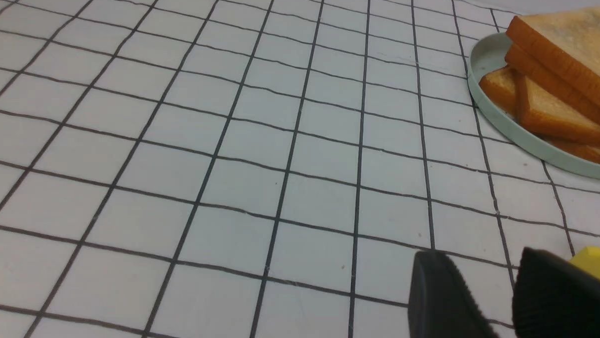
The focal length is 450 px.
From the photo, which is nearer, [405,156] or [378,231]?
[378,231]

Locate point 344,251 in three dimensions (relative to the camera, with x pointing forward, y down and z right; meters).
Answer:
(0.252, 0.046, 0.025)

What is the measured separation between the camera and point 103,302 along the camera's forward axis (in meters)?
0.210

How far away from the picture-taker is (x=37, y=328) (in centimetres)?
19.7

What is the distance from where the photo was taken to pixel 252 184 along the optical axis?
0.895 ft

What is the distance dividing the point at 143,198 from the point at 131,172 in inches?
0.81

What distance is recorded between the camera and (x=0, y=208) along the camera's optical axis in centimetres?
23.3

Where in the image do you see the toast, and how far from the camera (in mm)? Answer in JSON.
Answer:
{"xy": [561, 61], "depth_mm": 330}

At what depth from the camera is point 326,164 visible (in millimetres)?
296

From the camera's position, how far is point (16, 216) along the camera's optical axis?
23.2 centimetres

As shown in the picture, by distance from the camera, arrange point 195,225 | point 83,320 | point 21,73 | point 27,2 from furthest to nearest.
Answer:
point 27,2 → point 21,73 → point 195,225 → point 83,320

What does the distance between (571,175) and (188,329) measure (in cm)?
28.9

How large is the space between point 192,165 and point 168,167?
1.4 cm

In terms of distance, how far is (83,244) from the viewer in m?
0.227

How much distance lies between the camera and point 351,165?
11.78 inches

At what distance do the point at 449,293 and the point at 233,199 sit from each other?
0.183 metres

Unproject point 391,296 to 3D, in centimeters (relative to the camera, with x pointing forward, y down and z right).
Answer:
(23.8, 6.7, 4.8)

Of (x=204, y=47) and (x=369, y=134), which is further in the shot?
(x=204, y=47)
